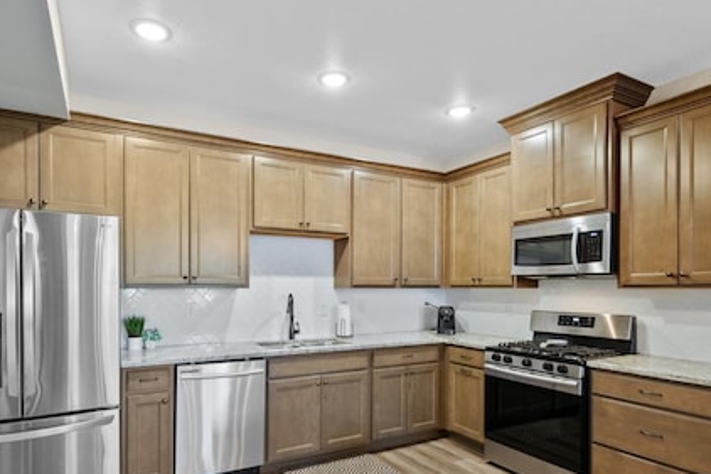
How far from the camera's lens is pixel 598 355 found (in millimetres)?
3147

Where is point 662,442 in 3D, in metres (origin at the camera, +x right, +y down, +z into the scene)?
(1.68, 1.15, 2.57)

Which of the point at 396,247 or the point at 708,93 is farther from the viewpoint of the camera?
the point at 396,247

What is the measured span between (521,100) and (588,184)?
2.49 feet

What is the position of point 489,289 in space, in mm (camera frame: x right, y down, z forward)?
(1257, 524, 4470)

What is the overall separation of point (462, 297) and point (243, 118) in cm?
275

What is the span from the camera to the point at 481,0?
230 cm

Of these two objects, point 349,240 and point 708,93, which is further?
point 349,240

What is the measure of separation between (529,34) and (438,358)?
2.59 m

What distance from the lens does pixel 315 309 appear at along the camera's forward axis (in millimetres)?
4094

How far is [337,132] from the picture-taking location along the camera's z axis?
4.04 m

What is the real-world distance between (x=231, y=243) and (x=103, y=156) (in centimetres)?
105

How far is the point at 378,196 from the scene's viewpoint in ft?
14.1

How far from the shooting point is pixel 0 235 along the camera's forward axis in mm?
2184

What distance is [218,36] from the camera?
2483mm

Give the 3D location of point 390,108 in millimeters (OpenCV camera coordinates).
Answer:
(235, -929, 3560)

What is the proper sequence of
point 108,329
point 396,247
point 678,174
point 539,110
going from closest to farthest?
point 108,329
point 678,174
point 539,110
point 396,247

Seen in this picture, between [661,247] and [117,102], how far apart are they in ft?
12.1

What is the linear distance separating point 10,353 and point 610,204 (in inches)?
144

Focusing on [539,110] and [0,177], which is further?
[539,110]

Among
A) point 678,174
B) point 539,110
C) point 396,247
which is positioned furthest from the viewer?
point 396,247

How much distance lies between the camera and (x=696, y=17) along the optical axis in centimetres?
253

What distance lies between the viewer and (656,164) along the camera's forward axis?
9.94ft
